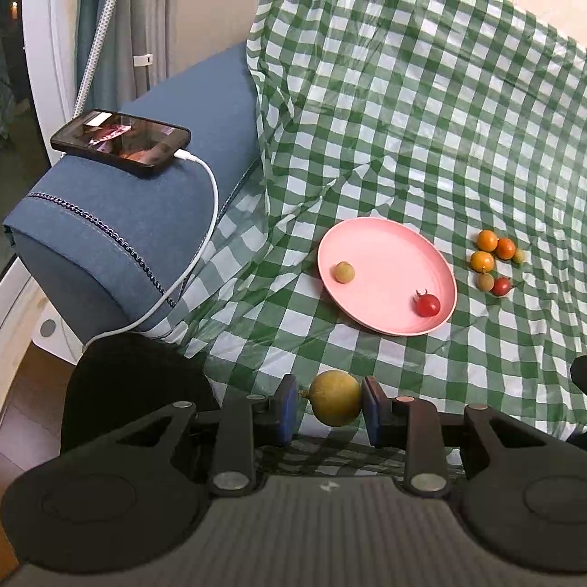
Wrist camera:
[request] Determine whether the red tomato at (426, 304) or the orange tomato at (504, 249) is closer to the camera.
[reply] It's the red tomato.
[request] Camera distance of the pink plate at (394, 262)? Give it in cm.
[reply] 47.2 centimeters from the camera.
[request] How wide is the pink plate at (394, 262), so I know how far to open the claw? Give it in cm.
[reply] 19.5 centimeters or so.
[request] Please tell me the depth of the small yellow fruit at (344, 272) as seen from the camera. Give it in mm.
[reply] Maybe 418 millimeters.
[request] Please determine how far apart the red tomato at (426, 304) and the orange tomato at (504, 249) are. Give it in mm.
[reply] Straight line: 233 millimeters.
